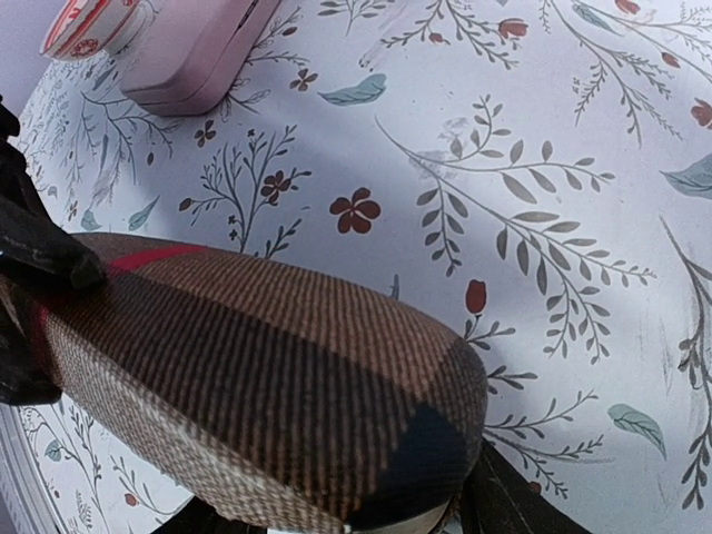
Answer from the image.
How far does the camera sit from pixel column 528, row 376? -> 9.4 cm
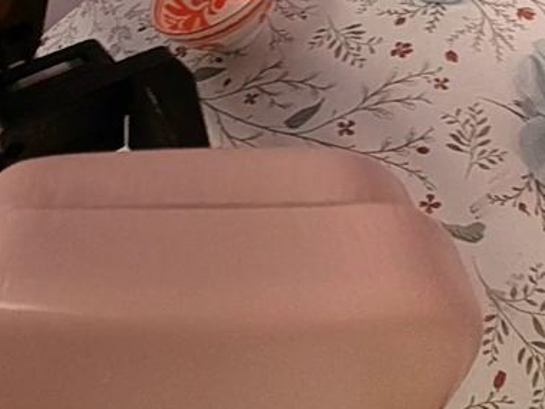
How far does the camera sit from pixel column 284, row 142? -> 34.8 cm
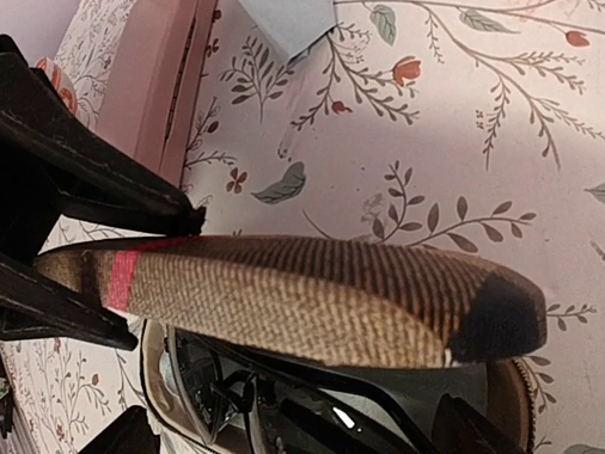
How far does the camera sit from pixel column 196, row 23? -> 21.1 cm
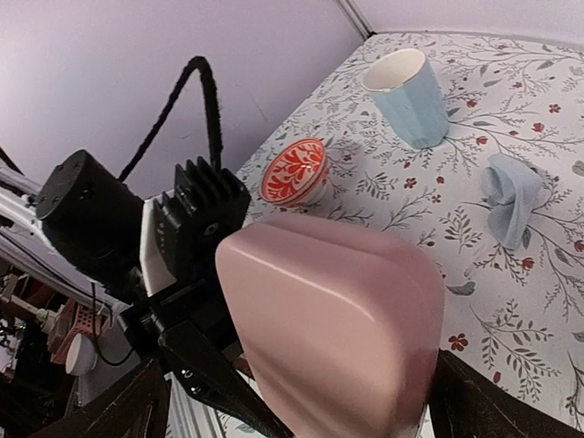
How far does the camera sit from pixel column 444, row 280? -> 26.7 cm
